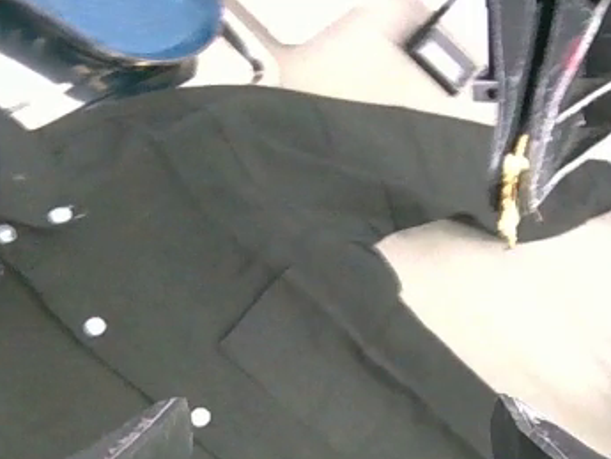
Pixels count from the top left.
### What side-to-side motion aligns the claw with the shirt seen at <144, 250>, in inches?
Left: 5.5 in

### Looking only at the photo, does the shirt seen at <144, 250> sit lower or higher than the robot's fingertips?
Higher

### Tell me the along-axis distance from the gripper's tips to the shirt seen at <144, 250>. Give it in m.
0.278 m

